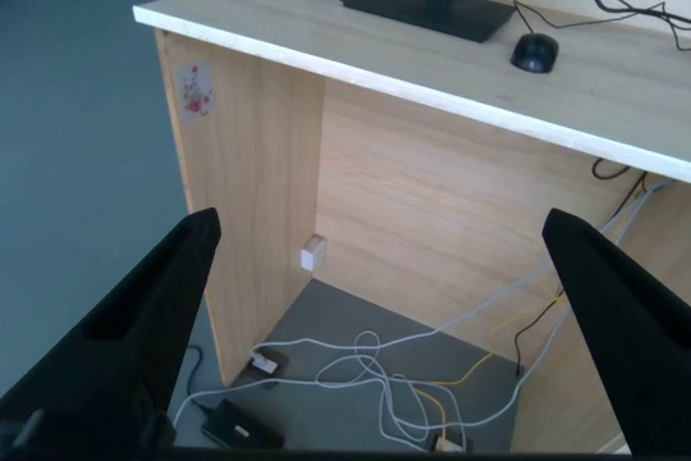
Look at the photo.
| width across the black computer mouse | 0.05 m |
